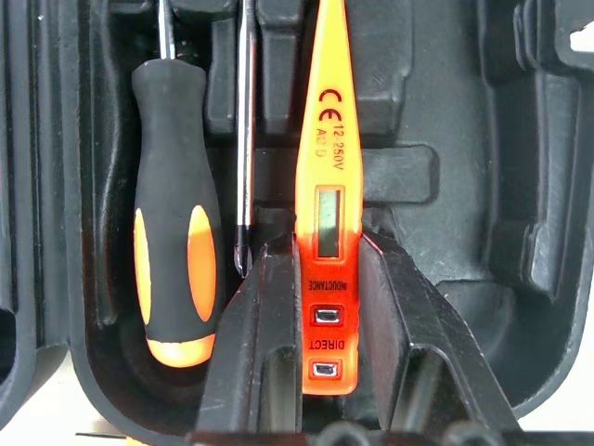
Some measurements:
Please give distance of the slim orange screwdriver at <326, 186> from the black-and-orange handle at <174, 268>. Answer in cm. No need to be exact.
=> 4 centimeters
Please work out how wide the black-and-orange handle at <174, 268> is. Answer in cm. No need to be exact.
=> 2 centimeters
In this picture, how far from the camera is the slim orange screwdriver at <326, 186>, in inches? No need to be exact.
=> 4 inches
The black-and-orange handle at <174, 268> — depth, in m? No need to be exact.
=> 0.10 meters
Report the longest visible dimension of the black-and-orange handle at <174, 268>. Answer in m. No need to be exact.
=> 0.08 meters
